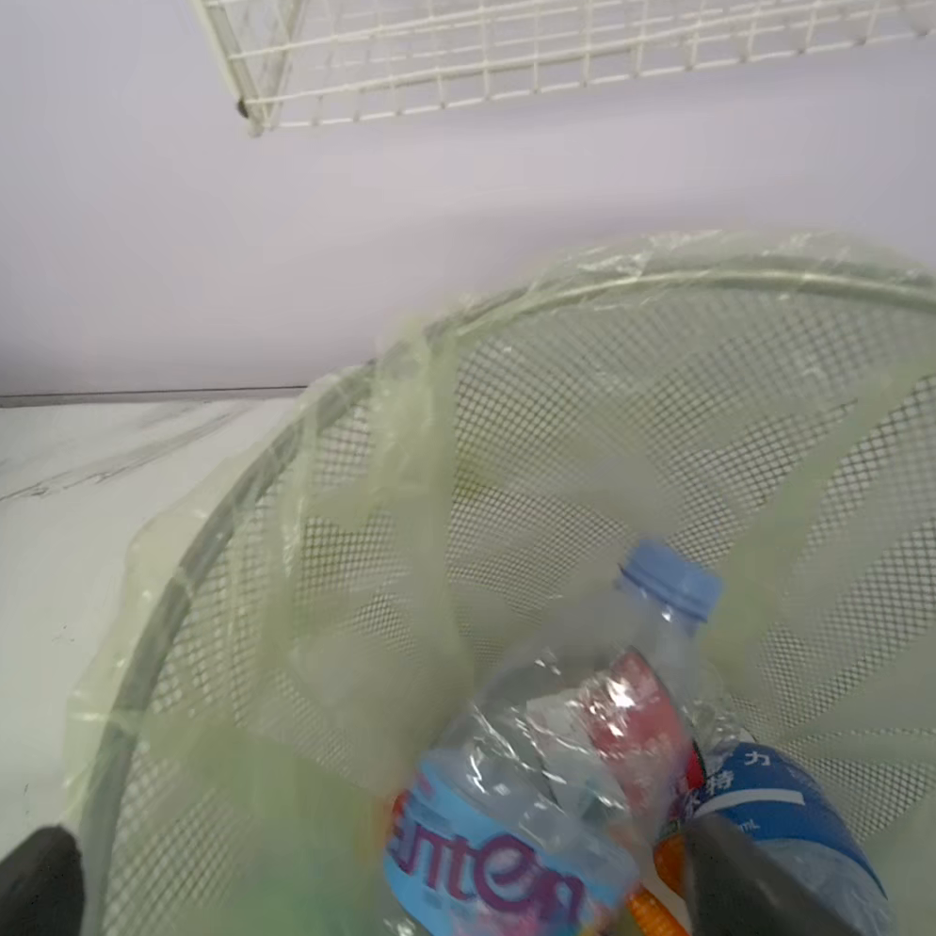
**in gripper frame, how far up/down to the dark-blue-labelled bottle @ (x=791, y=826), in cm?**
down by 13.3

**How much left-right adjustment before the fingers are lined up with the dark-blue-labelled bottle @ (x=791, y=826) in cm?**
right by 16.5

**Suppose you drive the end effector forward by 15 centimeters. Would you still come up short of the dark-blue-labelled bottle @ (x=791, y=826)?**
No

